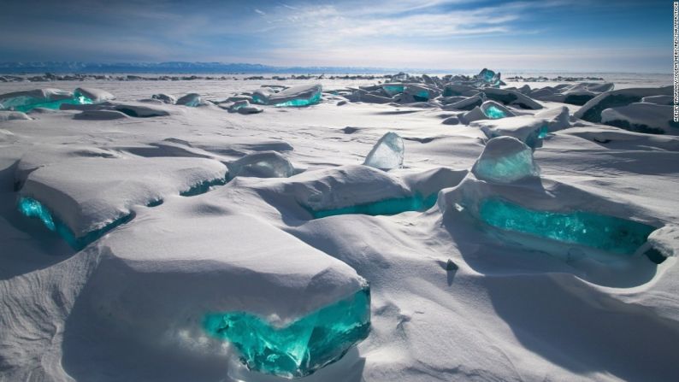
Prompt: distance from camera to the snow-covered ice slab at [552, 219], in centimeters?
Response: 215.6 centimeters

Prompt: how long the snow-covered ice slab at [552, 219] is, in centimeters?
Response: 113.6 centimeters

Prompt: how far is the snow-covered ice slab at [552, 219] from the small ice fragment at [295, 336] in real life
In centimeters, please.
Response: 147.3 centimeters

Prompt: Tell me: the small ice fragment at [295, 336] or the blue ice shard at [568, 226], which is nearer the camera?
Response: The small ice fragment

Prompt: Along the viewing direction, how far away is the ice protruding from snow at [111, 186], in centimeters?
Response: 215.6 centimeters

